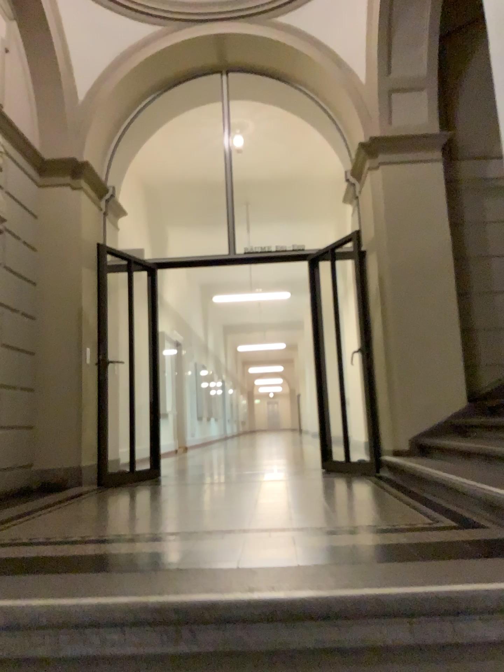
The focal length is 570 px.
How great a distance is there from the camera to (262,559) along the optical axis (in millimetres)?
1936

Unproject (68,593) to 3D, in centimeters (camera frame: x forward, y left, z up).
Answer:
(163, 53, -74)

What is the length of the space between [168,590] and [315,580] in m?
0.42

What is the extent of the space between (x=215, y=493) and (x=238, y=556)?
1766mm

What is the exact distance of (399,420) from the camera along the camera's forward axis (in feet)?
16.1

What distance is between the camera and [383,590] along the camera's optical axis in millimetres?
1499

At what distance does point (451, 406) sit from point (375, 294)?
1168 mm

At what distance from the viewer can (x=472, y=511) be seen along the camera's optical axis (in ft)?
7.99

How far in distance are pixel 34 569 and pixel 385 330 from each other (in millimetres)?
3652

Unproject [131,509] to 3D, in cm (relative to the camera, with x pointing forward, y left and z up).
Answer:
(322, 69, -100)

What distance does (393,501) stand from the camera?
121 inches

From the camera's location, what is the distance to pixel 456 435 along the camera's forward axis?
433 centimetres

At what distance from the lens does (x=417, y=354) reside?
16.2 ft

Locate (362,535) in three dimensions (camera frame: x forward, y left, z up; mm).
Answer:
(2258, -435, -803)

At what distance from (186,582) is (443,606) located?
73cm

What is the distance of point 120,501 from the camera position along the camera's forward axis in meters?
3.60

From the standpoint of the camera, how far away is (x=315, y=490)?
3.67 meters
